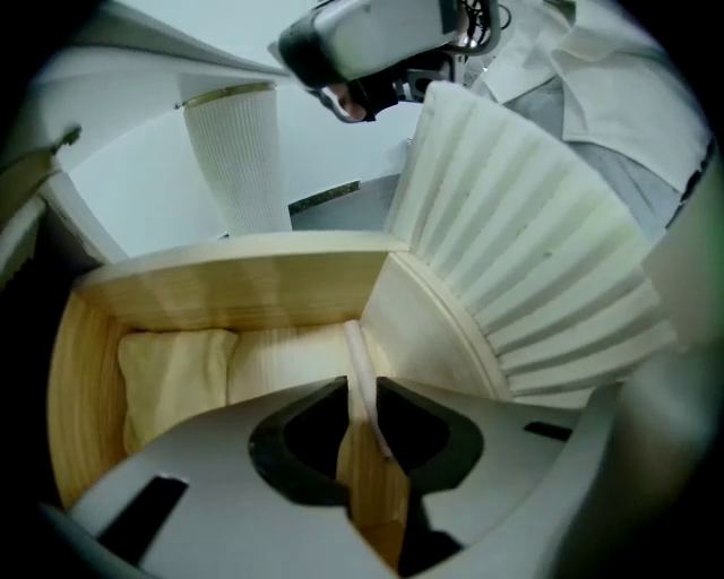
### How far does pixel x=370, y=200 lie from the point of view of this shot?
1112 millimeters.

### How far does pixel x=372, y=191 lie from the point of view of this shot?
1141 millimeters.

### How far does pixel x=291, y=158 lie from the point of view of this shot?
772 millimeters.

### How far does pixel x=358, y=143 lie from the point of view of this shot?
819 millimeters.

